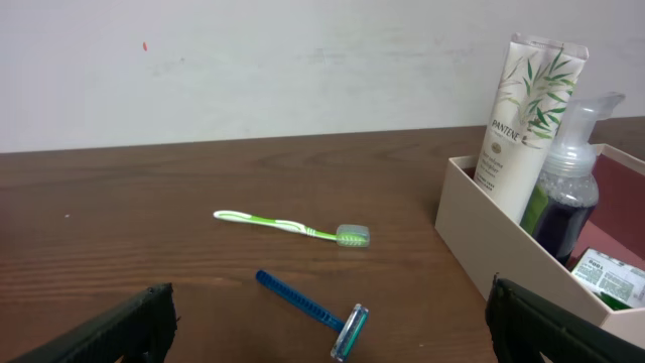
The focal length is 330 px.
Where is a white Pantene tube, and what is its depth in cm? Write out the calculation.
Location: (545, 62)
Edge pixels: (489, 194), (552, 40)
Apparent size = √((552 − 489)² + (194 − 40)²) = 166 px
Physical size ≈ 12.6 cm
Distance from the camera = focal length × physical size ÷ apparent size = 330 × 12.6 ÷ 166 = 25.0 cm
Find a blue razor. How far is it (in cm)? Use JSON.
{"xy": [348, 328], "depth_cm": 25.9}
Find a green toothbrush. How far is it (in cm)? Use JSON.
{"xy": [353, 235], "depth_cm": 35.6}
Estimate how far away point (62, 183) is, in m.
0.48
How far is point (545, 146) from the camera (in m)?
0.24
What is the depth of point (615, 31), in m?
0.59
